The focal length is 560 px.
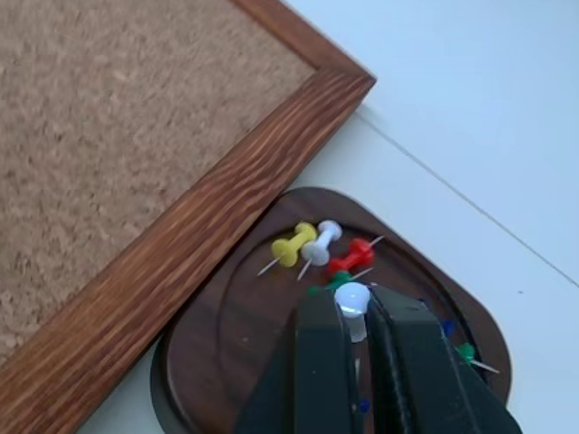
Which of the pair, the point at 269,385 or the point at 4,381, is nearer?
the point at 269,385

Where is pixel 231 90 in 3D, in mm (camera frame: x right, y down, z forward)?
(-18, -39, 174)

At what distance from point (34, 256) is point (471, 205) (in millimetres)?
164

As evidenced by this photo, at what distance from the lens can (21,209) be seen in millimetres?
122

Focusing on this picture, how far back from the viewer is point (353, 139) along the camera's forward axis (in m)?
0.201

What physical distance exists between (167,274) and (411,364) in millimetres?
73

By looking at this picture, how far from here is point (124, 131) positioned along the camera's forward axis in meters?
0.147

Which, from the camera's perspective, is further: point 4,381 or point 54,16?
point 54,16

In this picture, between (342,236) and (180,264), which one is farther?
(342,236)

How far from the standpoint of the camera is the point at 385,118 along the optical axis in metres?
0.218

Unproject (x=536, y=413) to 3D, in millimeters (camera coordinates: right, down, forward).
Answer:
(82, 65, 176)

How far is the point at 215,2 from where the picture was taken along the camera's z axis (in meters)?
0.195

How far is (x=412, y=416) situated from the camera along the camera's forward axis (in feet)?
0.204

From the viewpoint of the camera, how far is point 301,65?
0.646ft

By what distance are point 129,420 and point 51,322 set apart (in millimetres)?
28

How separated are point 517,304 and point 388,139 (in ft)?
0.258

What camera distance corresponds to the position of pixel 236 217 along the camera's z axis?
14.5cm

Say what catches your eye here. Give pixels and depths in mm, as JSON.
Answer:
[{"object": "white pushpin", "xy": [350, 297], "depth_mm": 100}, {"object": "tray", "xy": [243, 344], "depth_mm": 130}]
